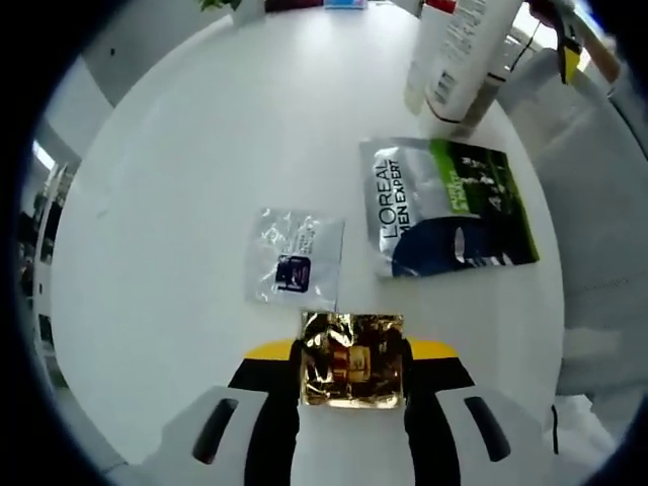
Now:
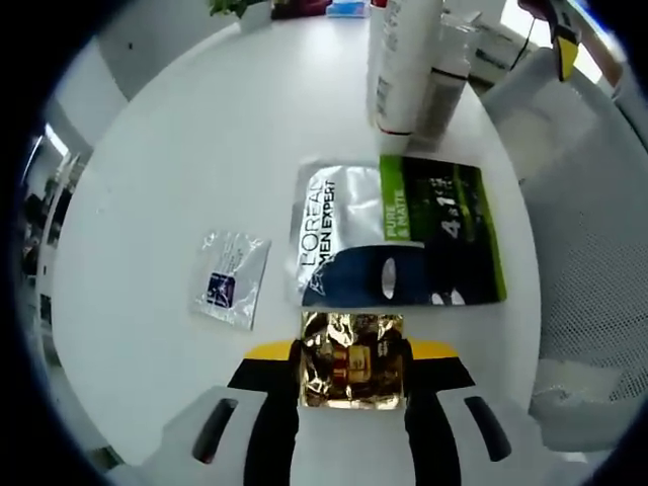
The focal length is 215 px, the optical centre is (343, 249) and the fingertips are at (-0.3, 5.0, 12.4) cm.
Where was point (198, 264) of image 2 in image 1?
[256, 248]
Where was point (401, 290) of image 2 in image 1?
[468, 255]
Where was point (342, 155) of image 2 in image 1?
[395, 137]
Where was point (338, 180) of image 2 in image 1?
[400, 159]
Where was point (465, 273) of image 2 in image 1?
[508, 240]
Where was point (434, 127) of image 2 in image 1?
[472, 117]
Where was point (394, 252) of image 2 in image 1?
[460, 223]
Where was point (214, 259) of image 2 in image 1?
[278, 241]
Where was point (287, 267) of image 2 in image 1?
[369, 241]
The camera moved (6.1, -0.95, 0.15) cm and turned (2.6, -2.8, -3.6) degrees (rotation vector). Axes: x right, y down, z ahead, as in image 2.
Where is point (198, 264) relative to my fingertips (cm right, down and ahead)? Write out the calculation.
In image 1: (256, 248)
Lens distortion: too large to triangulate
Estimated depth: about 14.1 cm
Right of the camera: about -11.4 cm
Down from the camera: about 1.2 cm
From the fingertips = (right, down, depth) - fingertips = (-11.4, 1.2, 14.1) - (-0.3, 5.0, 12.4) = (-11.1, -3.8, 1.7) cm
Between the fingers? no
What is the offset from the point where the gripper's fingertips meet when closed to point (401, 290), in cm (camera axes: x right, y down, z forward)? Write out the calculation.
In image 1: (468, 255)
Lens distortion: too large to triangulate
Estimated depth: about 13.0 cm
Right of the camera = (x - centre x) * depth / focal length = (401 - 343) * 13.0 / 215 = 3.5 cm
Down from the camera = (y - centre y) * depth / focal length = (290 - 249) * 13.0 / 215 = 2.5 cm
From the fingertips = (right, down, depth) - fingertips = (3.5, 2.5, 13.0) - (-0.3, 5.0, 12.4) = (3.8, -2.5, 0.6) cm
Between the fingers? no
